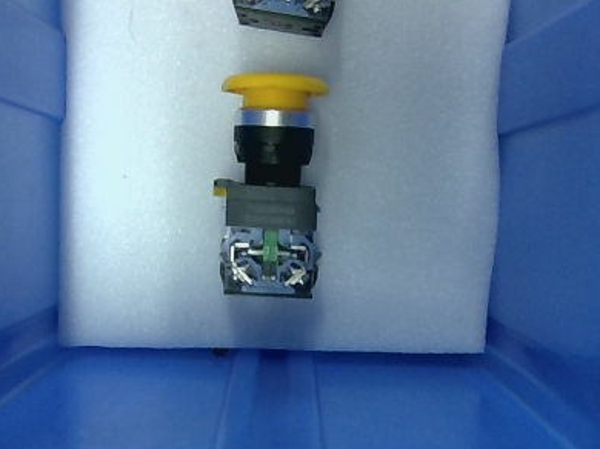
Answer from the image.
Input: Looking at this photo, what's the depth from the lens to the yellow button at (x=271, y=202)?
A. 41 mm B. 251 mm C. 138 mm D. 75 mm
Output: B
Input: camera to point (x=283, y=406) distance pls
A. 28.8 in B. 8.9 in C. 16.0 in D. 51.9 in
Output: B
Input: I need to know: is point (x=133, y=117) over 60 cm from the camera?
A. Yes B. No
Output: B
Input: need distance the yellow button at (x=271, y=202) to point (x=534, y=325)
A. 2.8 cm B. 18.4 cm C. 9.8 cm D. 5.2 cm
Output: C
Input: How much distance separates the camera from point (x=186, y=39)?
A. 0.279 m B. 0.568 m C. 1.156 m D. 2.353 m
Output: A
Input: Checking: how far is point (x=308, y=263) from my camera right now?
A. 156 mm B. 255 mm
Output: B
